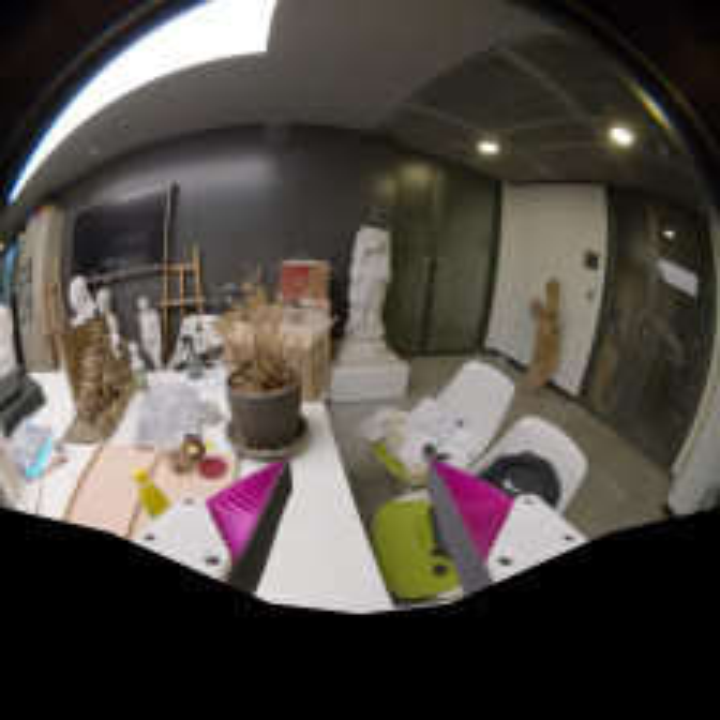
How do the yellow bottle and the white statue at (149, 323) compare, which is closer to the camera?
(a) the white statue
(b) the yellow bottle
b
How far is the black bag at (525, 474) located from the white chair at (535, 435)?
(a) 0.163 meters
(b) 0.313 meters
a
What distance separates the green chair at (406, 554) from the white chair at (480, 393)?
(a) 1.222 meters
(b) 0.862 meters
b
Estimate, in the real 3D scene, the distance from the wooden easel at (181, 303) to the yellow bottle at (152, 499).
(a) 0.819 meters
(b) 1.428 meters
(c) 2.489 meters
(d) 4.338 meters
c
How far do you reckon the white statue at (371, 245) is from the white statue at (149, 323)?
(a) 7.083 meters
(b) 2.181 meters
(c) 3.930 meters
b
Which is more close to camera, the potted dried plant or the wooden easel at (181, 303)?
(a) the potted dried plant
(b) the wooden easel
a
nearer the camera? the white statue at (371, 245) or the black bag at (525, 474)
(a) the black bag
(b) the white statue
a
